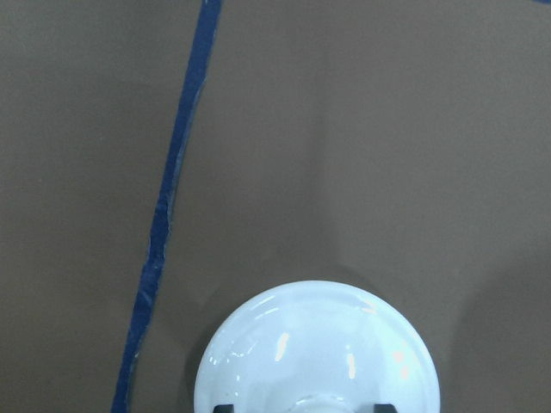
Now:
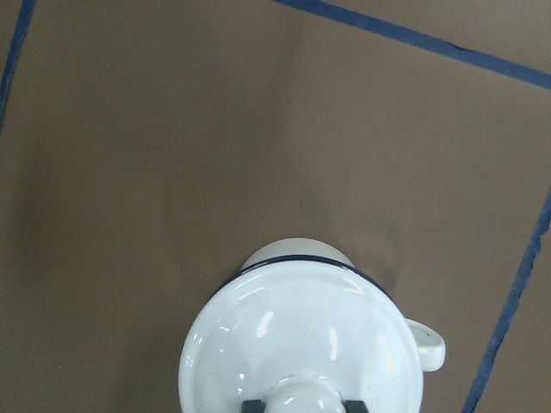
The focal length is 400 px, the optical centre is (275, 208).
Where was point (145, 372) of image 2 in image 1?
out of view
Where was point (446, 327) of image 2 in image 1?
out of view
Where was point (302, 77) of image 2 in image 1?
out of view
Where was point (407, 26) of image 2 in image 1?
out of view
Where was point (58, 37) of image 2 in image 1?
[254, 89]
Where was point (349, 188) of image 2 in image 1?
out of view
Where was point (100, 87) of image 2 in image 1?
[325, 160]
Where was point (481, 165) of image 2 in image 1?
out of view
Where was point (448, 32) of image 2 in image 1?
out of view
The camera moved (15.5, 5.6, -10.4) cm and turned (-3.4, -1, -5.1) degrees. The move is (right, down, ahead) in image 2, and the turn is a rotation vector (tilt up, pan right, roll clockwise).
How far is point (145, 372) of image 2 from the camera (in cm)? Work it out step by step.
Same point in image 1: out of view, so can't triangulate
Estimated depth ≈ 30.2 cm
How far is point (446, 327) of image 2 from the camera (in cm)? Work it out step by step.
Same point in image 1: out of view, so can't triangulate
Estimated depth ≈ 28.8 cm
